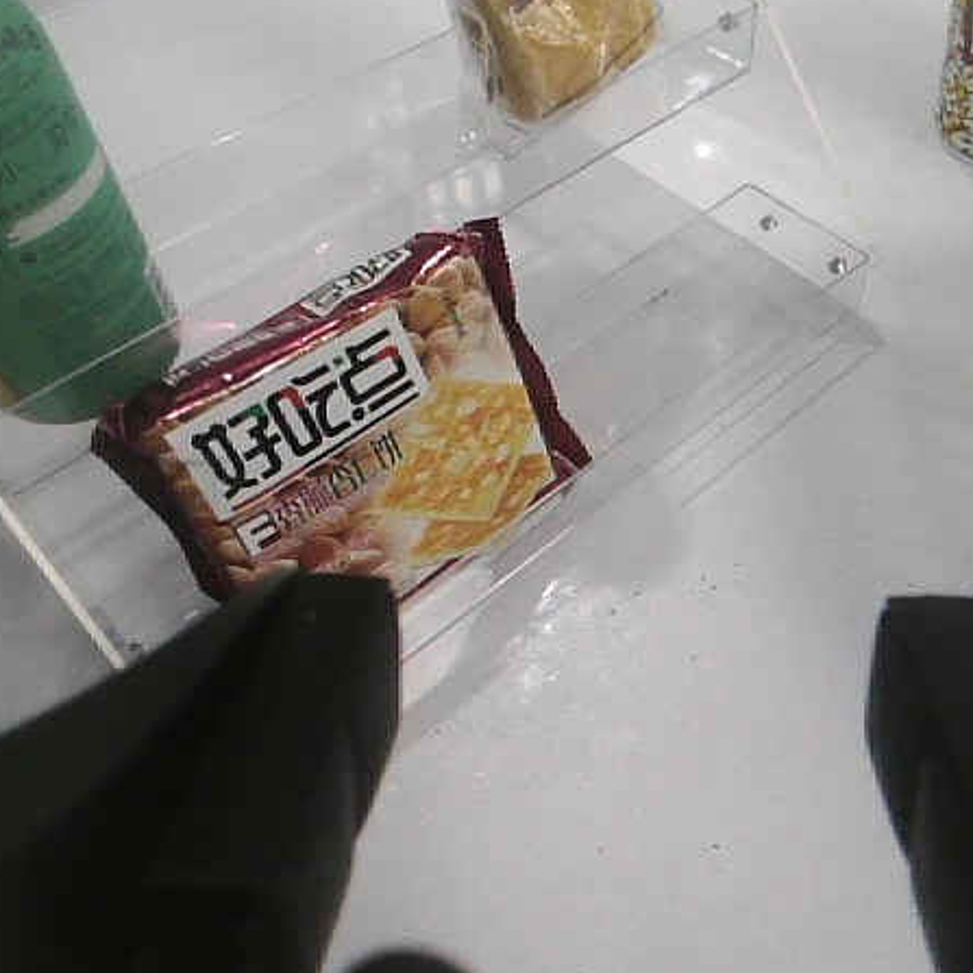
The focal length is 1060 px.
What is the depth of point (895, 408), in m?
0.482
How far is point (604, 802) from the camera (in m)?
0.371
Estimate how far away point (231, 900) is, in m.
0.072
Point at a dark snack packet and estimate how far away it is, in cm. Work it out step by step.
Location: (377, 432)
Edge pixels: (182, 541), (530, 348)
Apparent span = √((530 − 182)² + (541 − 348)²) = 398 px
Real span ≈ 13.6 cm
Distance from the camera = focal length × real span ÷ apparent span = 1060 × 13.6 ÷ 398 = 36.2 cm
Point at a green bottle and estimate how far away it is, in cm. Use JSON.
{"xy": [59, 301], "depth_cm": 31.6}
